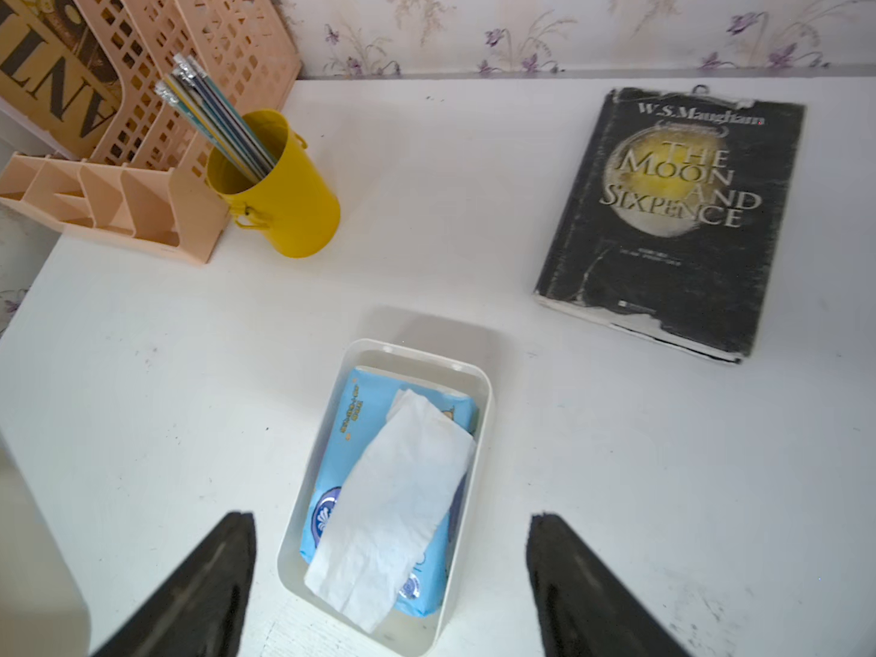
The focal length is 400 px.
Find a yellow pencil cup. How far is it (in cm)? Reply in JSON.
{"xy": [289, 205], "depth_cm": 39.5}
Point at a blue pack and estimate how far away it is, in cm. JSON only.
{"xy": [369, 388], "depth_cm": 31.8}
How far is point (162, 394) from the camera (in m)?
0.456
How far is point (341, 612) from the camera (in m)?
0.253
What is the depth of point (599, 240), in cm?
34.9
